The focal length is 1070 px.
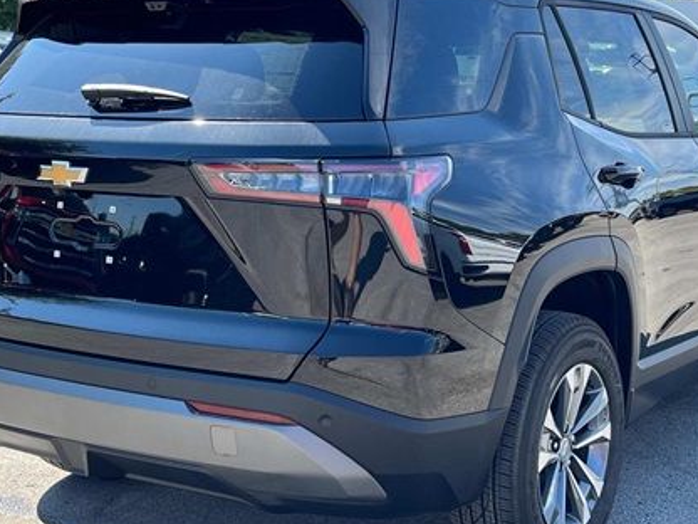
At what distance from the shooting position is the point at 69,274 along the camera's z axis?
2.97m

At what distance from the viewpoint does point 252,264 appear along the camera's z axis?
8.85ft

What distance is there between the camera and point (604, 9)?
382cm

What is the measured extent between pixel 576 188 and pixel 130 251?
132 centimetres

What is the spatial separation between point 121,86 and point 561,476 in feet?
5.69

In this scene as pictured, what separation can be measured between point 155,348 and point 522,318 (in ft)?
3.23

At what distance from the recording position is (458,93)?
2941 millimetres

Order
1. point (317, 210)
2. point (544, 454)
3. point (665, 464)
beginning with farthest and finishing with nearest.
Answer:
point (665, 464), point (544, 454), point (317, 210)

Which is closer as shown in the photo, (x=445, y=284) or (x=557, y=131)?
(x=445, y=284)

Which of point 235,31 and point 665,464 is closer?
point 235,31

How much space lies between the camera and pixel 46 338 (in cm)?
296

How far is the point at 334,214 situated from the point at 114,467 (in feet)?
3.17

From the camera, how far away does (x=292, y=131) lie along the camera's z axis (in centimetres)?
268

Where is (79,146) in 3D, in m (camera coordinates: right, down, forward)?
(-0.72, -0.31, 2.89)

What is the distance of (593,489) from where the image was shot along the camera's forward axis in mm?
3400

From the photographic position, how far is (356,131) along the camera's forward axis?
2.66 meters

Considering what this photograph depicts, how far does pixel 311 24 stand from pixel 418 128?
42cm

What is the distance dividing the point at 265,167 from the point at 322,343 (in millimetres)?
459

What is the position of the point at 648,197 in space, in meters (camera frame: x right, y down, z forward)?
(1.02, -0.22, 3.60)

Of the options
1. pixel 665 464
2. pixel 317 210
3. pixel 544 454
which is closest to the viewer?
pixel 317 210

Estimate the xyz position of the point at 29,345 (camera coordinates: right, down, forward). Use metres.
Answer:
(-0.88, 0.23, 3.00)

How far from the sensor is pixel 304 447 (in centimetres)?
265

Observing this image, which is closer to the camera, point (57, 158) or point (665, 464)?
point (57, 158)
